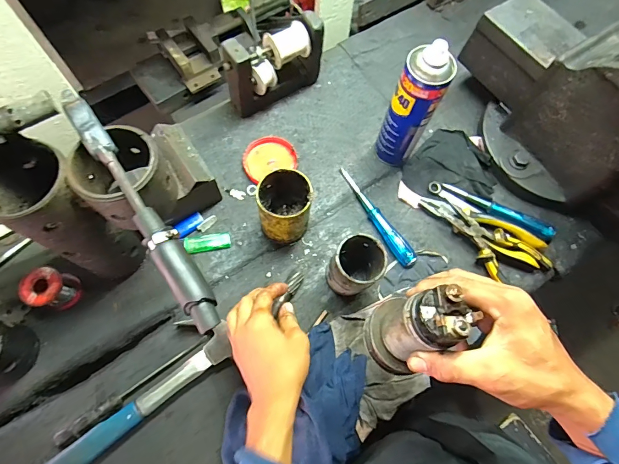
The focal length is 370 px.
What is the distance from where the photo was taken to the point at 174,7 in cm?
189.2

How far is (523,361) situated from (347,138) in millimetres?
484

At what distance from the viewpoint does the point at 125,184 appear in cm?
35.2

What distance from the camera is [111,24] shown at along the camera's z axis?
6.607ft

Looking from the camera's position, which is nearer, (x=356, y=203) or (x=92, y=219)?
(x=92, y=219)

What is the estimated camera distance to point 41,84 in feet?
1.93

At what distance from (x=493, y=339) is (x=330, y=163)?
0.43m

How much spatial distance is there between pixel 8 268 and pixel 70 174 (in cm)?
32.7

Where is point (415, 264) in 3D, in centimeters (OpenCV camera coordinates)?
(16.9, 5.2, 58.6)

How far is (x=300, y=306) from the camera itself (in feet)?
1.84

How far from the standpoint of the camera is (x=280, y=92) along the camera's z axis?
2.238 ft

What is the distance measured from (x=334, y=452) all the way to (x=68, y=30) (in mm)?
2312

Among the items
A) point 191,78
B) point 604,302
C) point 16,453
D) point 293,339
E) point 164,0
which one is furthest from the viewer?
point 164,0

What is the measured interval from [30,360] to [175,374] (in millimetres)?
198

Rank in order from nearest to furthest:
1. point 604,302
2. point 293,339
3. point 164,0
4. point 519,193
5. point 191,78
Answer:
point 293,339
point 519,193
point 191,78
point 604,302
point 164,0

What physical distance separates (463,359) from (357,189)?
381 millimetres

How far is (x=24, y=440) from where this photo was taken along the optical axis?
47.8 centimetres

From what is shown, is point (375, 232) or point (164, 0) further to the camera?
point (164, 0)

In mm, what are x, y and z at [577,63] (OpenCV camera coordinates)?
(363, -229, 498)

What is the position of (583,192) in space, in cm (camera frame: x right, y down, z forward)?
(43.2, -6.2, 57.8)

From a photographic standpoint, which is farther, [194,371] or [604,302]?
[604,302]

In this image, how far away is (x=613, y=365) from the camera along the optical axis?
1466 mm

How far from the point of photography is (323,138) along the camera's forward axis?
66.7 centimetres
